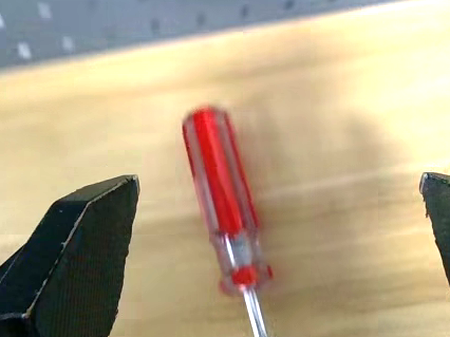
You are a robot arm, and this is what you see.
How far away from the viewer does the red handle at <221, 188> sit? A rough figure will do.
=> Around 17 cm.
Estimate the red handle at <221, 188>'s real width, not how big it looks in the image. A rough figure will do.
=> About 2 cm across.
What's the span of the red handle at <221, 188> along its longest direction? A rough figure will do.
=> close to 8 cm
